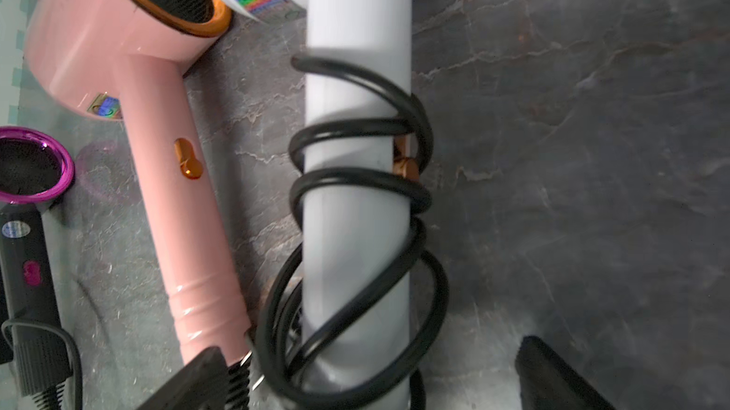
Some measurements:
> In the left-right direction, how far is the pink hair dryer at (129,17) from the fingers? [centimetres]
Left: 11.7 centimetres
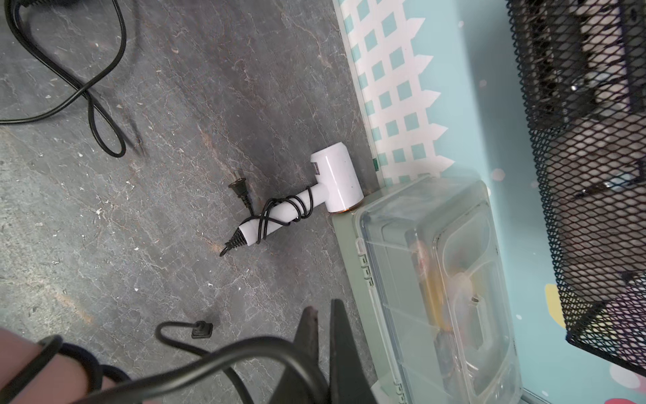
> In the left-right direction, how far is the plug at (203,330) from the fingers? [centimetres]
Left: 18.2 centimetres
